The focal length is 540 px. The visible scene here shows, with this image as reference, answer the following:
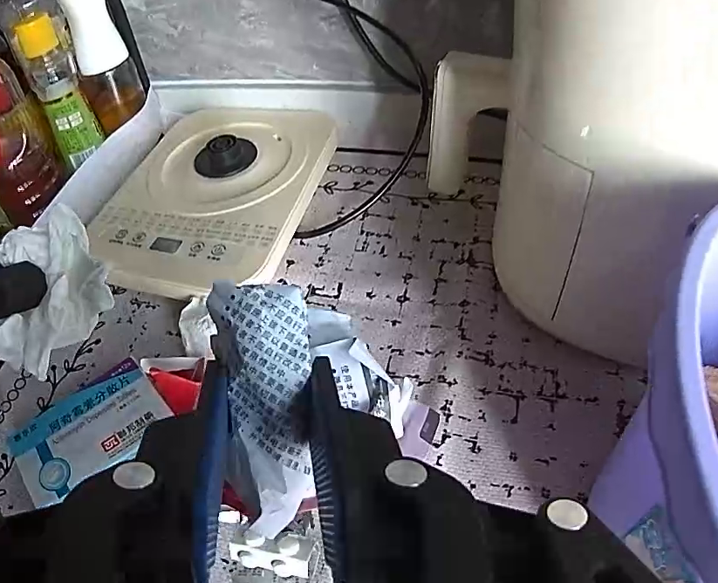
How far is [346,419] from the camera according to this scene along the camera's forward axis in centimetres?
9.8

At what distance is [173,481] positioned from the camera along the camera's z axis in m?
0.075

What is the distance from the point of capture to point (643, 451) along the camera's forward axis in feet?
0.581

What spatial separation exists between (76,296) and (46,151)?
0.320 m

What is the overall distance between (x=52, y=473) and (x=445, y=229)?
32.1 centimetres

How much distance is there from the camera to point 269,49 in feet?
1.505

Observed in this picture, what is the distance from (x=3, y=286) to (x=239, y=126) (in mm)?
354

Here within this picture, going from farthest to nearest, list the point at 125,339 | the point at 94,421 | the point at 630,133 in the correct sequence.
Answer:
the point at 125,339 → the point at 94,421 → the point at 630,133

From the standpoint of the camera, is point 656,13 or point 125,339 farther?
point 125,339

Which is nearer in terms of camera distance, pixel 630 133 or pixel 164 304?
pixel 630 133

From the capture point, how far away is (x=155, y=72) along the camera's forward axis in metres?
0.502

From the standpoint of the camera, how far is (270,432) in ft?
0.390

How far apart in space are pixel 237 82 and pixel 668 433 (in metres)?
0.486

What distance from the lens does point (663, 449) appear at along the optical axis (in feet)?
0.426

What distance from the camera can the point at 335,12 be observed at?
0.418m

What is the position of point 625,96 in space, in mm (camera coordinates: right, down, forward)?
(117, -78, 198)

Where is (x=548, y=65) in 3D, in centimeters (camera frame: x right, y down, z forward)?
(9.1, -10.0, 22.1)

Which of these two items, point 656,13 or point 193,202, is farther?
point 193,202

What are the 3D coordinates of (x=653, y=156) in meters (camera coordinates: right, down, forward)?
(0.134, -0.055, 0.208)

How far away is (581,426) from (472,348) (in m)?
0.087

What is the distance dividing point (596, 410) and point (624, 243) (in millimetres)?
108

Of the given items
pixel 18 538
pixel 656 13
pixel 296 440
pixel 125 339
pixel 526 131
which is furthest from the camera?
pixel 125 339

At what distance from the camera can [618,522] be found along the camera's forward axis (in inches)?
7.47
